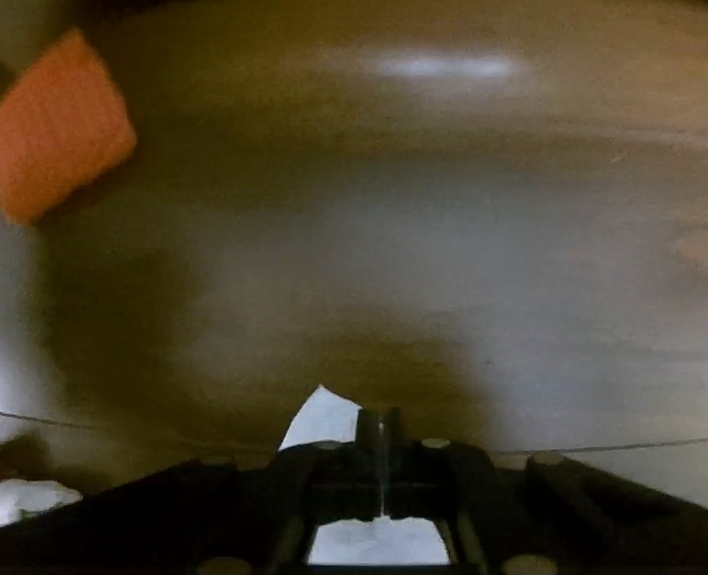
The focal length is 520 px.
### Distance from camera: which is greater, the point at x=264, y=327 or the point at x=29, y=9?
The point at x=29, y=9

### What's the distance between the point at x=264, y=327 and the point at x=47, y=84? No need to be exact. Write numbers in words.
One hundred ninety millimetres

### In this picture, how far from the camera is the point at x=179, y=347? No need to be exact. Write numbers in words.
Two hundred twenty-six millimetres

### Tell me how far into the scene the point at x=339, y=328 sits, measured from the camera. No need to be exact. Write numbers in words.
Two hundred seventeen millimetres

### What depth does the camera see the point at x=580, y=252 at? No need to be exact. Write numbers in words.
Two hundred seven millimetres

### distance from the point at x=472, y=290 to the point at x=580, y=252? No need to be exact. Write numbers in words.
Fifty-one millimetres

### For this image, determine the depth of the point at x=47, y=84. No need to be exact. Write numbers in words.
Two hundred forty millimetres

